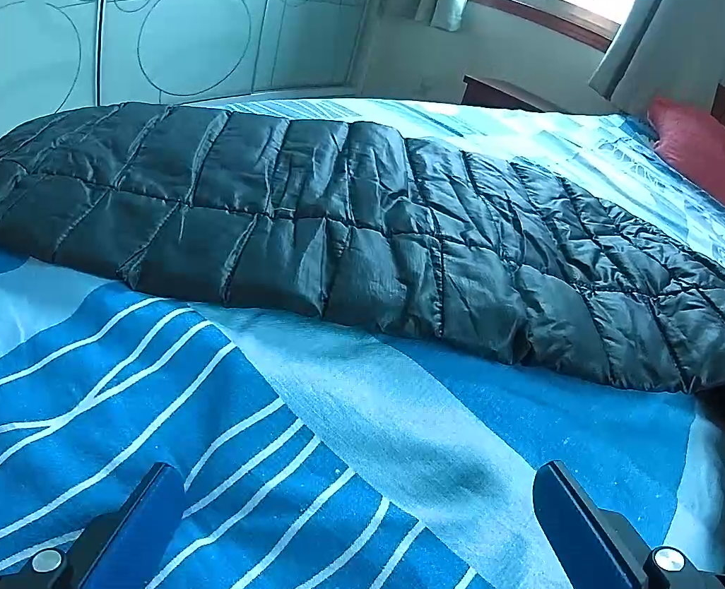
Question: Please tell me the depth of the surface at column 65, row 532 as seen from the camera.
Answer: Approximately 0.078m.

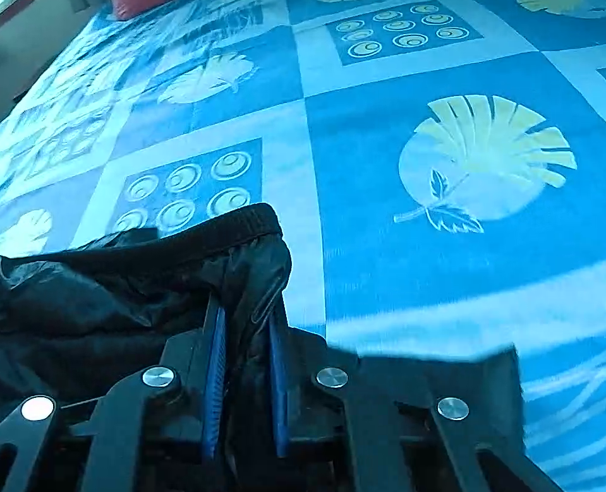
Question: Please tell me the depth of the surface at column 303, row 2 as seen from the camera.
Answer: Approximately 0.528m.

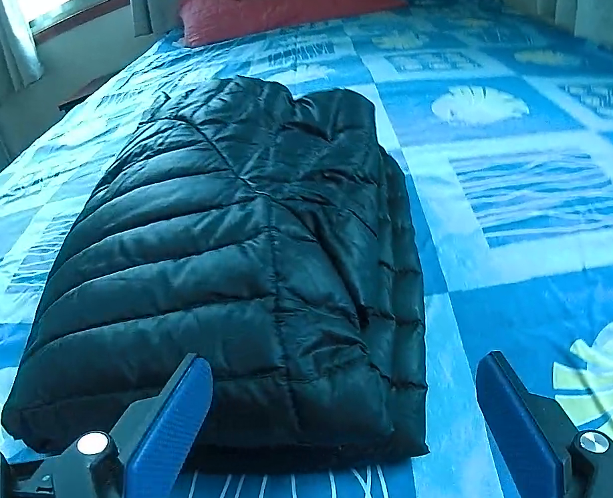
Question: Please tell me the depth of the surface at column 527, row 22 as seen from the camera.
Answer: Approximately 0.932m.

